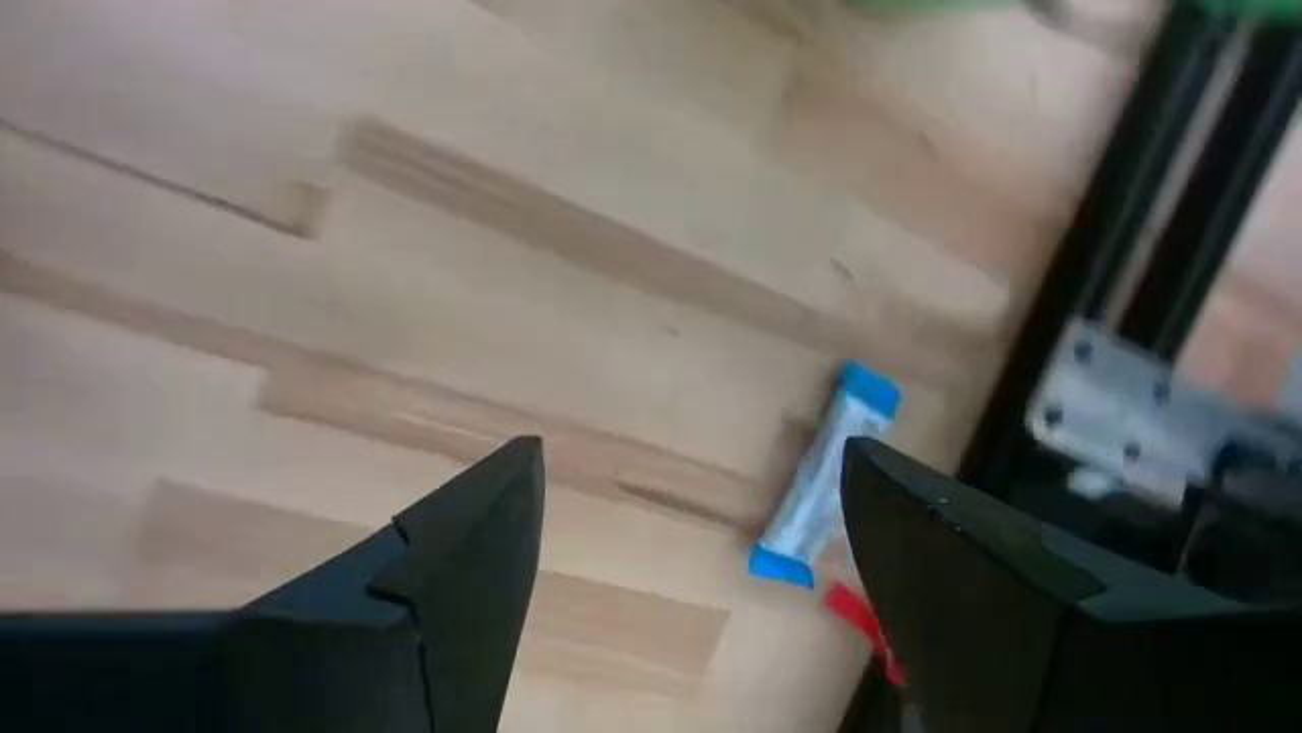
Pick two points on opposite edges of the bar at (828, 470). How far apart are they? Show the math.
Physical size: about 9.4 cm
Endpoints: (775, 580), (875, 374)
Apparent size = sqrt((875 - 775)^2 + (580 - 374)^2) = 229 px
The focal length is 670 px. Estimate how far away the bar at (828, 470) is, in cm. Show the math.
Depth = focal length * physical size / apparent size = 670 * 9.4 / 229 = 27.5 cm
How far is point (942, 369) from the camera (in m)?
0.286
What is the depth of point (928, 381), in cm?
28.5
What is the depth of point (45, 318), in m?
0.193
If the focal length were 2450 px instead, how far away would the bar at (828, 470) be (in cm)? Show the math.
Depth = focal length * physical size / apparent size = 2450 * 9.4 / 229 = 100.6 cm
